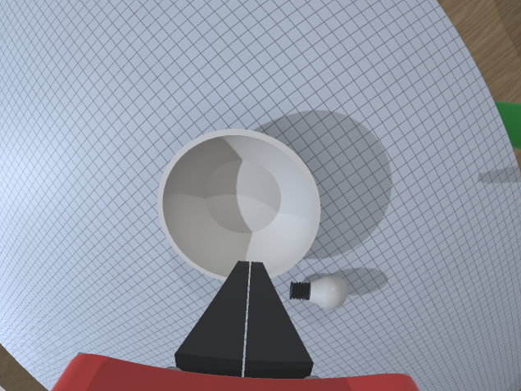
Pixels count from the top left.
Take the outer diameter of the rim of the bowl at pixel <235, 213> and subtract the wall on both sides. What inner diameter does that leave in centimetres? 11.1
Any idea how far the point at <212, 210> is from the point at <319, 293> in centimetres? 11.5
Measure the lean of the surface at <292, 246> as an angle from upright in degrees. 27
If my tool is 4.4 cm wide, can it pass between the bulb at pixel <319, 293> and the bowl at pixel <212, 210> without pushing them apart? nope
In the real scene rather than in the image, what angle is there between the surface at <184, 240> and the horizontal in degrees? 67
